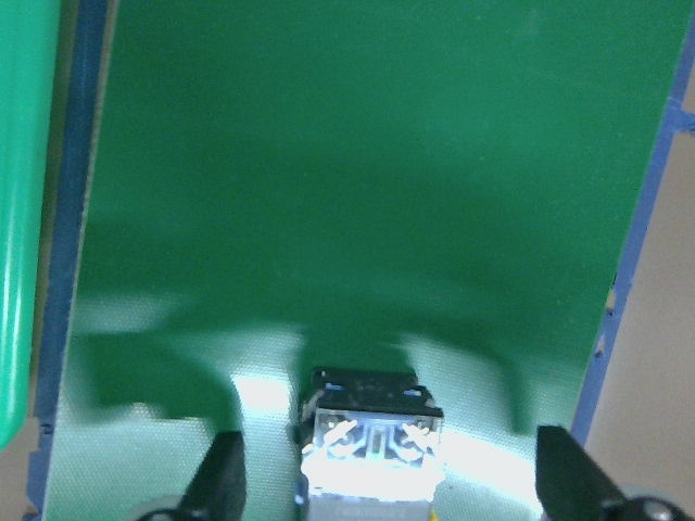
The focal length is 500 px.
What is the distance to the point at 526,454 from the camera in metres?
0.157

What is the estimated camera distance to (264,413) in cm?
14.6

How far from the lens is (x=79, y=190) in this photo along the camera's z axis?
19.1 cm

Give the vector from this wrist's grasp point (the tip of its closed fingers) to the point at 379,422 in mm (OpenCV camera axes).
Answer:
(-4, -16, -26)

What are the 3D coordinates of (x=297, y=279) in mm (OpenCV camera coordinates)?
(-16, 6, 140)

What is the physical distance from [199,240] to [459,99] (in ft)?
0.264

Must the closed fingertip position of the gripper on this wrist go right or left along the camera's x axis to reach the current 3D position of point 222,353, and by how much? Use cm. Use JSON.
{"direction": "left", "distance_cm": 4.8}

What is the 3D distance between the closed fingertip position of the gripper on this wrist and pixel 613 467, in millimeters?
155

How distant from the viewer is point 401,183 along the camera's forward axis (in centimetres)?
13.9

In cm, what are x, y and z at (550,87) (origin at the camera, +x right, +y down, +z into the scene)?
(5.4, -4.7, 13.9)

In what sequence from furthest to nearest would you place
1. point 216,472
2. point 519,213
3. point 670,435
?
1. point 670,435
2. point 519,213
3. point 216,472

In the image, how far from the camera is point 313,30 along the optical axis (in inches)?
5.10

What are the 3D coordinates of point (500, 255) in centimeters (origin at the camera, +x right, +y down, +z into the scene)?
(4.2, 0.0, 14.6)

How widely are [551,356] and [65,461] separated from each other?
0.475 feet

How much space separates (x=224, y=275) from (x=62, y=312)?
0.330 feet

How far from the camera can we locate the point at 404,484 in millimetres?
138

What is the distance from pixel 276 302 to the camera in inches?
5.53

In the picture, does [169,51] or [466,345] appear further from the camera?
[466,345]

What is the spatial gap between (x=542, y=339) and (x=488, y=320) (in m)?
0.018

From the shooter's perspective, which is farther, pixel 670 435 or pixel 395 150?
pixel 670 435

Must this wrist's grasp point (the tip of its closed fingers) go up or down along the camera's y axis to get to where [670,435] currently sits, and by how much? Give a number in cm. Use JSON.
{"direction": "down", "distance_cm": 3.0}

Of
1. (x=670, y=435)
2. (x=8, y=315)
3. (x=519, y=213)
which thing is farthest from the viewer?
(x=670, y=435)

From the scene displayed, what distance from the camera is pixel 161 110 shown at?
0.420ft

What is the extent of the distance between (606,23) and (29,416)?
247 millimetres

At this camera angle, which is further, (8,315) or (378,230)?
(8,315)

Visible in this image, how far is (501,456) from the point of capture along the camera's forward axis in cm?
15.7
